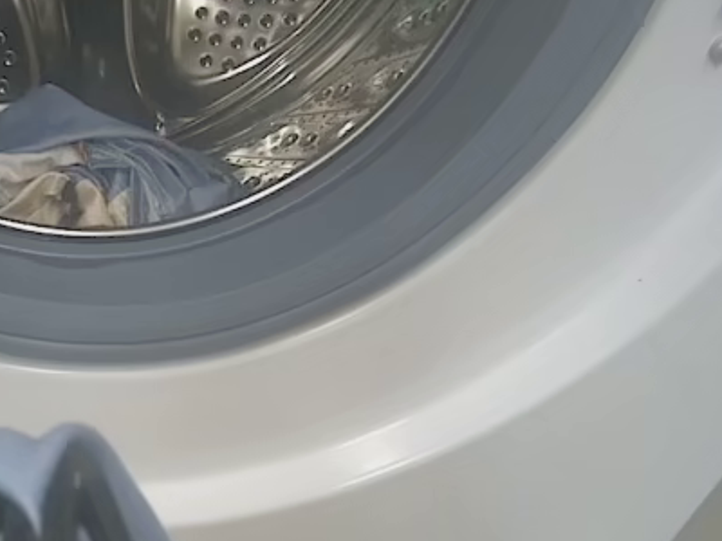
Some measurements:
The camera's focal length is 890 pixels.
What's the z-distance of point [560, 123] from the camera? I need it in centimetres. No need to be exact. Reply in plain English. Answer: From where the picture was taken, point [560, 123] is about 31 centimeters away.
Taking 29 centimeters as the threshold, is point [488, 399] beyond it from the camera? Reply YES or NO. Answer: YES
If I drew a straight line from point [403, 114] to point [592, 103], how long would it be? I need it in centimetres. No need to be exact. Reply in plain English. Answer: Point [403, 114] and point [592, 103] are 6 centimeters apart.
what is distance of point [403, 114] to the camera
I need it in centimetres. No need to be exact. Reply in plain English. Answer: The range from the camera to point [403, 114] is 33 centimeters.
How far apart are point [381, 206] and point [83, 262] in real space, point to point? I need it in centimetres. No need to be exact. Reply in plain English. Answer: From point [381, 206] to point [83, 262] it is 11 centimeters.
